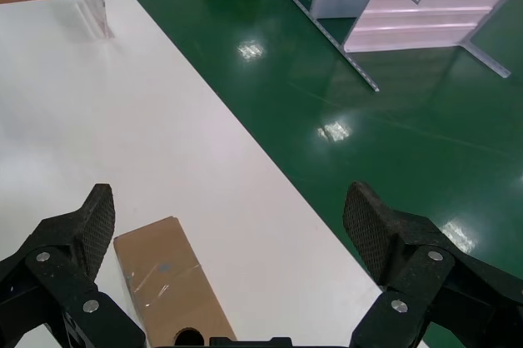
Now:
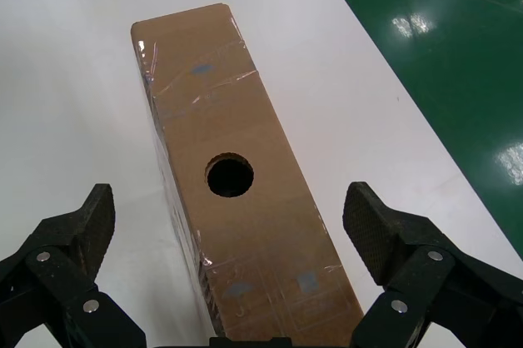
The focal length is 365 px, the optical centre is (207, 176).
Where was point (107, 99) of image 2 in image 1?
hidden
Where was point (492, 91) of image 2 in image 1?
[398, 189]
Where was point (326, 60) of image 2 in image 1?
[268, 180]
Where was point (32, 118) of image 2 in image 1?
hidden
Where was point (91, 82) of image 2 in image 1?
hidden
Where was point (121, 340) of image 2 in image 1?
on the gripper
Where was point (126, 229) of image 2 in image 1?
out of view
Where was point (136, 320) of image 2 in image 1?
out of view
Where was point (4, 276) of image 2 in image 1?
on the gripper
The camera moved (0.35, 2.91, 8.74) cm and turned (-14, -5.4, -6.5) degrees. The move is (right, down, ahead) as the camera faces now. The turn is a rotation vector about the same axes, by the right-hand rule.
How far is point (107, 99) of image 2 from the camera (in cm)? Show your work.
Match in image 1: hidden, so can't triangulate
Estimated depth: about 43.5 cm
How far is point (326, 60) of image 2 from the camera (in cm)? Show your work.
Match in image 1: (268, 180)
Lens distortion: small
Corrected for the turn = (268, 180) rotated by (14, 5.4, 6.5) degrees = (311, 98)
Parallax in y = 98 - 60 = 38 px
Pixels from centre = 98 - 176 = -78 px
Depth = (focal length * move down - pixels from centre * move ahead) / parallax = (365 * 2.91 - (-78) * 8.74) / 38 = (1062.15 - (-681.72)) / 38 = 1743.87 / 38 = 45.9 cm
